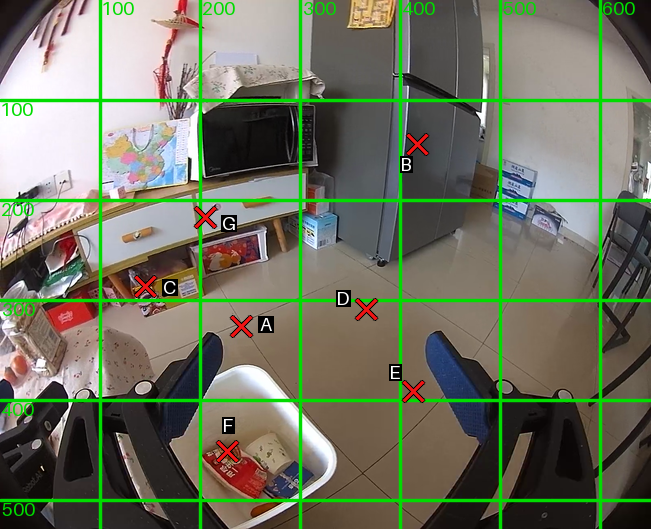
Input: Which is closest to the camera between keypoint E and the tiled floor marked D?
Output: keypoint E
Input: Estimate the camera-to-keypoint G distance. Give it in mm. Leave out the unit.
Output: 851
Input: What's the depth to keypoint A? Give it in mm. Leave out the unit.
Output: 785
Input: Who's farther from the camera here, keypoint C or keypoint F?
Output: keypoint C
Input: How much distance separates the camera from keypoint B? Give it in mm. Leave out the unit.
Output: 853
